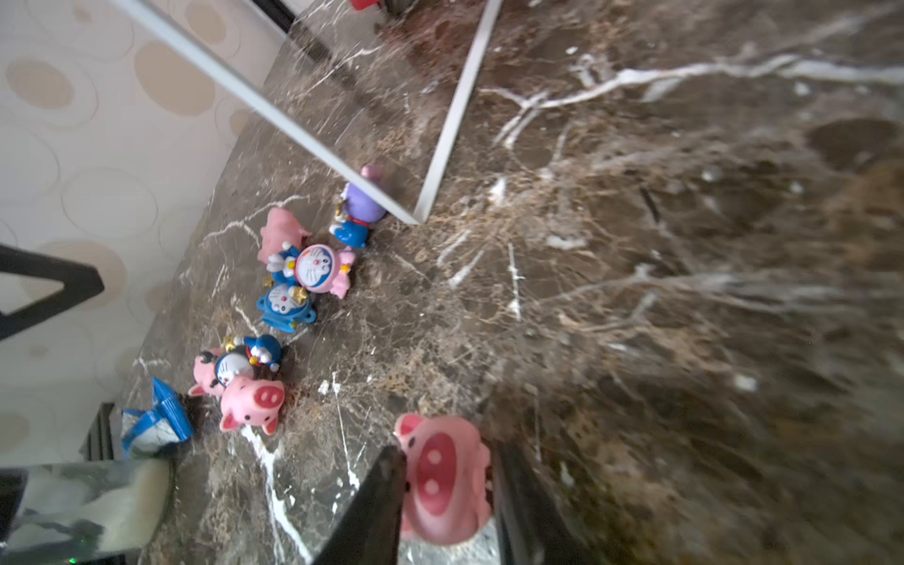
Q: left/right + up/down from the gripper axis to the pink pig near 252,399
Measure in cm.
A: Left 12.0 centimetres and down 5.7 centimetres
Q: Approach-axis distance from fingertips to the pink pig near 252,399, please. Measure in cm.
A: 7.6 centimetres
